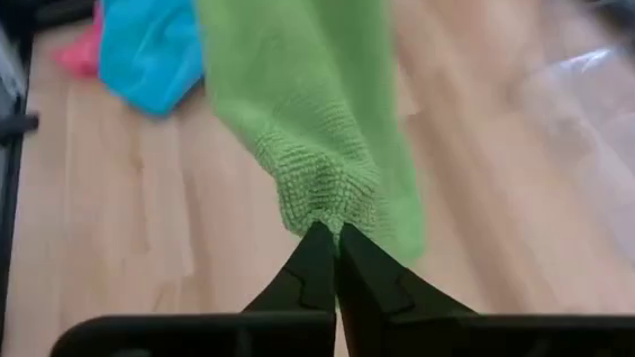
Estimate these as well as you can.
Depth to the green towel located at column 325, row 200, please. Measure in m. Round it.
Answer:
approximately 0.13 m
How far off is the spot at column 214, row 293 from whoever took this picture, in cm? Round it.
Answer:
approximately 34 cm
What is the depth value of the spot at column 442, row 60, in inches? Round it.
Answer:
approximately 17 in
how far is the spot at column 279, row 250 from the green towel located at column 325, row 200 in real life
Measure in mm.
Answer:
approximately 242 mm
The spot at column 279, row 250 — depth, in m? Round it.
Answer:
approximately 0.36 m
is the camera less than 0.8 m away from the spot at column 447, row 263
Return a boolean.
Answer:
true
